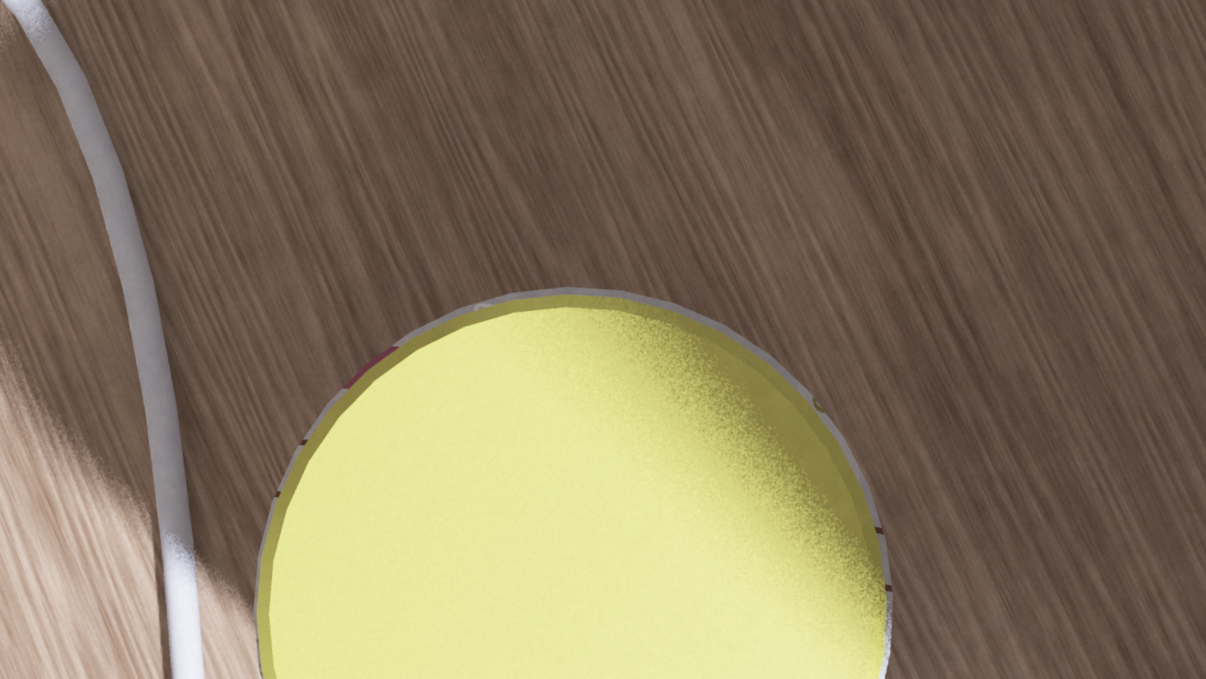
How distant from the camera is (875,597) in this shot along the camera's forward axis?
248 mm

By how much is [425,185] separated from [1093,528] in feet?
0.478

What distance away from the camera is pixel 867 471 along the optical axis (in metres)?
0.368

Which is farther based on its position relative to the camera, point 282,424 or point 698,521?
point 282,424

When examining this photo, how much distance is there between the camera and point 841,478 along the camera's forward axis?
250mm

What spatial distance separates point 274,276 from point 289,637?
13.7 centimetres

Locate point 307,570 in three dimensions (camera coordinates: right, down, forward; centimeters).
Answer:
(-3.8, 3.0, 24.8)

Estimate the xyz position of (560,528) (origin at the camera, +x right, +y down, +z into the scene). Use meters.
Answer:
(-0.006, 0.025, 0.249)

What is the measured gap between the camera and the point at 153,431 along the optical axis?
36.3 cm

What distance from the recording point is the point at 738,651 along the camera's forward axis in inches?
9.72

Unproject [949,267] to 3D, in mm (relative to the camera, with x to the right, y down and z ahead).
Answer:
(68, -14, 373)

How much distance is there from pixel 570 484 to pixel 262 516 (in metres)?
0.134

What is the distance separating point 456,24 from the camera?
37.8 centimetres

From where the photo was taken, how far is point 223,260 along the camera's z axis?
37.3 centimetres

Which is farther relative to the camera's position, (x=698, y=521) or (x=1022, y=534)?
(x=1022, y=534)

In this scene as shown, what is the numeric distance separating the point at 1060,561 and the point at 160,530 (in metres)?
0.172

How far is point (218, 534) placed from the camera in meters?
0.367

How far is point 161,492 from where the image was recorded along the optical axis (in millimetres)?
362

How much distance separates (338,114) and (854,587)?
17.2 cm
